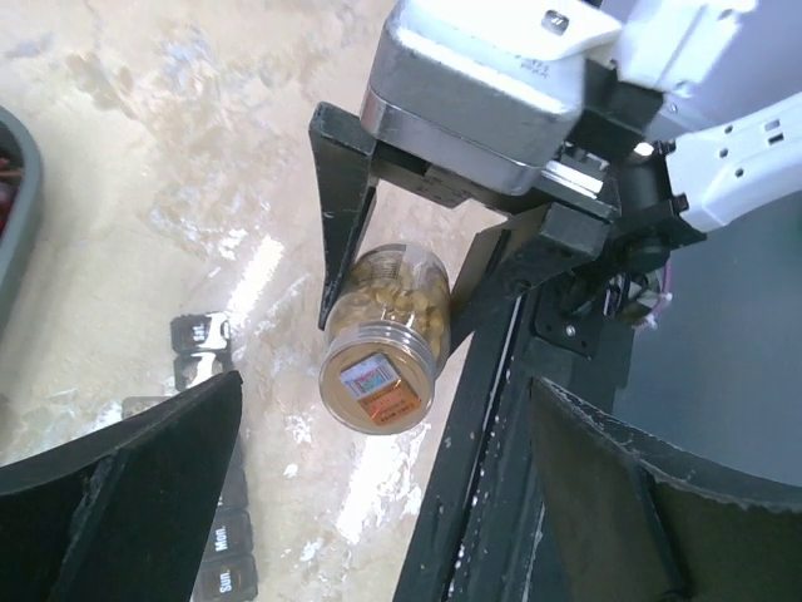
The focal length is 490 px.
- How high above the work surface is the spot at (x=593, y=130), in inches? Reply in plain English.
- Its height is 13.0 inches.
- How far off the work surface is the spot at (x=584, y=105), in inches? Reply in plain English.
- It's 13.2 inches up.
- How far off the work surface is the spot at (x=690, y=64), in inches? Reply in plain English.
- It's 13.6 inches up.
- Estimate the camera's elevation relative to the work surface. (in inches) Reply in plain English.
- It's 15.7 inches up.
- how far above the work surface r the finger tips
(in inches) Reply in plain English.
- I'd estimate 10.0 inches.
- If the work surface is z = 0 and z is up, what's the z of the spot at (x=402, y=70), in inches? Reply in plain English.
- It's 12.9 inches up.
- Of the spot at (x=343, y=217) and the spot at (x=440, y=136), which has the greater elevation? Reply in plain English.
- It's the spot at (x=440, y=136).
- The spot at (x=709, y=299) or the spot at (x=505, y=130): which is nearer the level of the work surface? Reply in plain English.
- It's the spot at (x=709, y=299).
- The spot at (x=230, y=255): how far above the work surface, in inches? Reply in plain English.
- It's 0.0 inches up.
